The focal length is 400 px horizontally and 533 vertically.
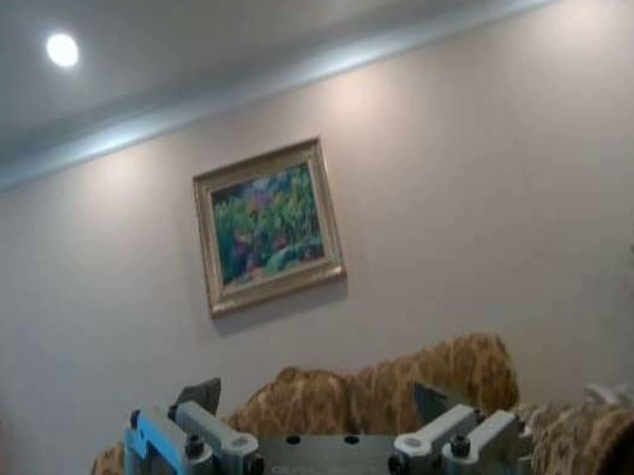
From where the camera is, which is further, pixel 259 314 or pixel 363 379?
pixel 259 314

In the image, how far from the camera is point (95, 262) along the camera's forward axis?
228.0cm

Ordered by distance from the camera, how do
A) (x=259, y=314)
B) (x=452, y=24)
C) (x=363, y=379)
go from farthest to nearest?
(x=452, y=24)
(x=259, y=314)
(x=363, y=379)

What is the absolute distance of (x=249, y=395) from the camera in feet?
6.850

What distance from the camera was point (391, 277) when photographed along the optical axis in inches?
86.99

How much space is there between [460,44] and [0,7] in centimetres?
245.3

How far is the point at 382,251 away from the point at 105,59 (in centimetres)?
173.4

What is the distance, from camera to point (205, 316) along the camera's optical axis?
7.183 ft

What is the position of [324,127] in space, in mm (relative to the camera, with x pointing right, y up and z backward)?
(43, 495, -2423)

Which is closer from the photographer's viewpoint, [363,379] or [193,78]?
[363,379]

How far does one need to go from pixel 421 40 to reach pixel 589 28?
0.982 m

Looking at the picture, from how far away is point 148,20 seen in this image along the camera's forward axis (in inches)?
81.48

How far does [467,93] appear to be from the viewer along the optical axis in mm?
2432

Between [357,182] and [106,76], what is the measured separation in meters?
1.527

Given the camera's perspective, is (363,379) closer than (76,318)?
Yes

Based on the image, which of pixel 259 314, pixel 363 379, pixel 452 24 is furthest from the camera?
pixel 452 24

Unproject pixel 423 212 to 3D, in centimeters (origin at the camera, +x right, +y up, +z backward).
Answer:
(59.6, 10.3, -228.4)

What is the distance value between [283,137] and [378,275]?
2.768 ft

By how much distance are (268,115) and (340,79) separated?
471mm

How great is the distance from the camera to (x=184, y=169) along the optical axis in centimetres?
238.8

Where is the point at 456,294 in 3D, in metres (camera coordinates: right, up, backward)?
(0.746, -0.230, -2.175)

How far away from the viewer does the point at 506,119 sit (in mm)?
2387

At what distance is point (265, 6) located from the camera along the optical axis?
2.215 meters
